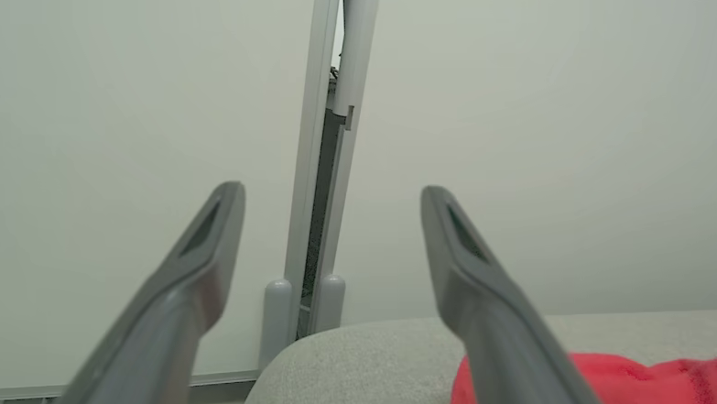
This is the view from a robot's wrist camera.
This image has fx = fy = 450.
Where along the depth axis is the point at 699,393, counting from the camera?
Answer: 211 mm
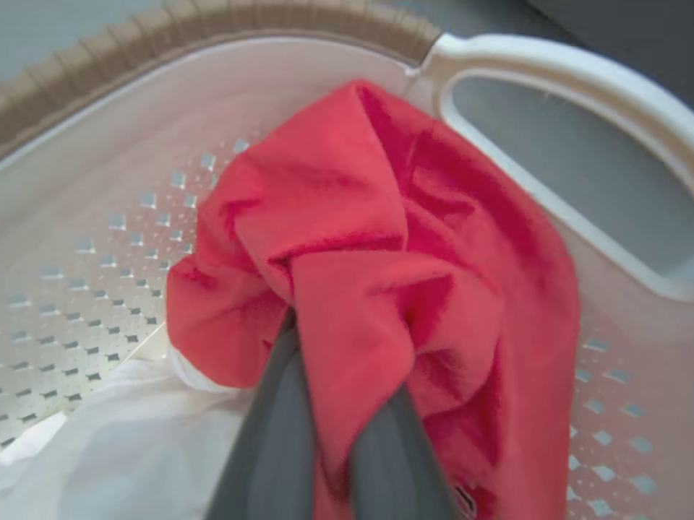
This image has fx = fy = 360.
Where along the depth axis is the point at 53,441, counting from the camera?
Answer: 153 mm
